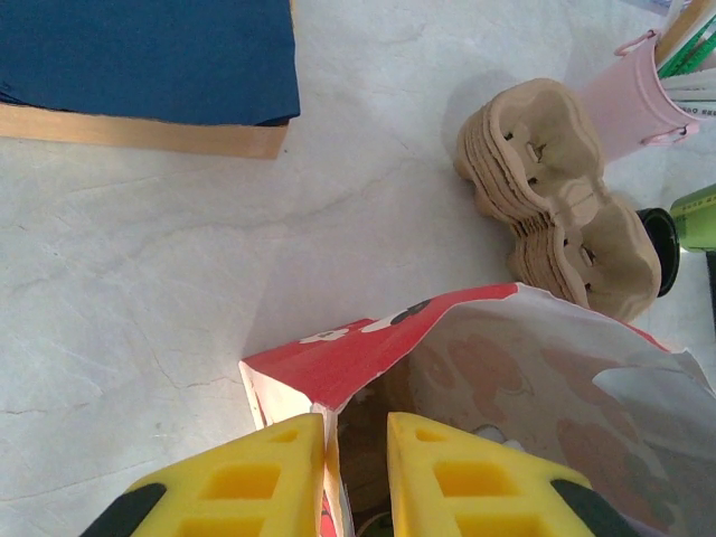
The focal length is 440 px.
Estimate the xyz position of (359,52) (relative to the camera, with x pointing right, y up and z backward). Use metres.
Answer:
(0.008, 0.207, -0.416)

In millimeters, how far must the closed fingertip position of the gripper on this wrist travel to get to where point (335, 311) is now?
273

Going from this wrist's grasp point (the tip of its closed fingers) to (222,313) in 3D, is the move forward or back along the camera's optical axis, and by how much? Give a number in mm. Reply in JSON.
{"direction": "forward", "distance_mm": 243}

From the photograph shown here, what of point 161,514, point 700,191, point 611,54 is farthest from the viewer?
point 611,54

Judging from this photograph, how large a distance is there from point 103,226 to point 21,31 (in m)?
0.137

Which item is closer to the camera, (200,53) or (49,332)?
(49,332)

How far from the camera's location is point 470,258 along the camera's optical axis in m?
0.417

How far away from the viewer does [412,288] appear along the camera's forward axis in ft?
1.287

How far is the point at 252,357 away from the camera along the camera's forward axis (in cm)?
32.8

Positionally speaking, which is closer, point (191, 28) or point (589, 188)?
point (191, 28)

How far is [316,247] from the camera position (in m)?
0.369

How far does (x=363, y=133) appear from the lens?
40.2 centimetres

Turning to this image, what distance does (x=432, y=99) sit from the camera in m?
0.434

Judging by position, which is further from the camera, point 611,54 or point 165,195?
point 611,54

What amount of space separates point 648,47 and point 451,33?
0.181 metres

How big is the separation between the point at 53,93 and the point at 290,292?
0.683 ft

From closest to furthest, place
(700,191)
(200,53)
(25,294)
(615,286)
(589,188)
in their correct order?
1. (25,294)
2. (200,53)
3. (589,188)
4. (615,286)
5. (700,191)

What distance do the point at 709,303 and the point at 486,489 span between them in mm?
601

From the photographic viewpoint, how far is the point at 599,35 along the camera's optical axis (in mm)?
533

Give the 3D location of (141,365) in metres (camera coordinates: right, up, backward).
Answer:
(-0.150, -0.068, -0.312)

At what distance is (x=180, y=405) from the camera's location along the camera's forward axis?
0.316m

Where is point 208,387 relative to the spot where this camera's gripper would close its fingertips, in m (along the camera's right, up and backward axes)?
(-0.107, -0.052, -0.232)

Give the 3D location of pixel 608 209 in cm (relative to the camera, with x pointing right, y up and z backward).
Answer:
(22.2, 5.2, -37.7)

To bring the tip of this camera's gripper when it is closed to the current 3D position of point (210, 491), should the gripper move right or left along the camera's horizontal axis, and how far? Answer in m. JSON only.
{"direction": "left", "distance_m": 0.022}

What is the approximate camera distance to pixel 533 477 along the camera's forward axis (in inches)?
2.49

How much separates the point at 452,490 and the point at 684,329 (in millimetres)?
559

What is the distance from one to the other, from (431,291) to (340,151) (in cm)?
14.9
